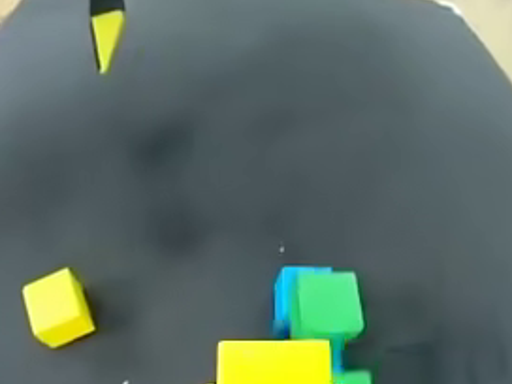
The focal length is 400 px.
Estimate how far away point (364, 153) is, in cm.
32.0
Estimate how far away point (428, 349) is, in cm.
24.3
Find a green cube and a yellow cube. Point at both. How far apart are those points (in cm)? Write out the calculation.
Green cube: at (324, 311), depth ≈ 18.2 cm
Yellow cube: at (57, 307), depth ≈ 18.9 cm
Difference in the image plane ≈ 14.2 cm
Depth difference = 18.9 - 18.2 = 0.7 cm
Straight-line distance = sqrt(difference in the image plane^2 + depth difference^2) = sqrt(14.2^2 + 0.7^2) = 14.2 cm
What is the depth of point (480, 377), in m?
0.237
